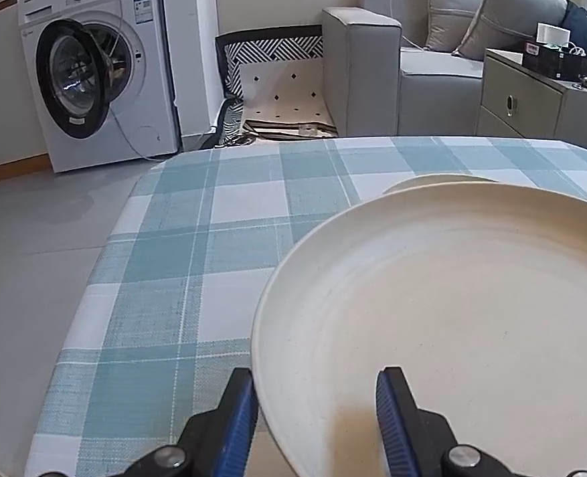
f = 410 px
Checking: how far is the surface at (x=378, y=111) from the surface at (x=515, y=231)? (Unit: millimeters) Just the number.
1285
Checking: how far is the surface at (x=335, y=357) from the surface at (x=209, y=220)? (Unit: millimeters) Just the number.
277
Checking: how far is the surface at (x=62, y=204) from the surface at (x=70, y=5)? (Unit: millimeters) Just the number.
790
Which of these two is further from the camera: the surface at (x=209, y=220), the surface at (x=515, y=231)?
surface at (x=209, y=220)
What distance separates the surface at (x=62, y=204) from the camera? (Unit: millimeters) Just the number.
1443
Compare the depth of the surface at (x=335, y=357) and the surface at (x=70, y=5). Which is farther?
surface at (x=70, y=5)
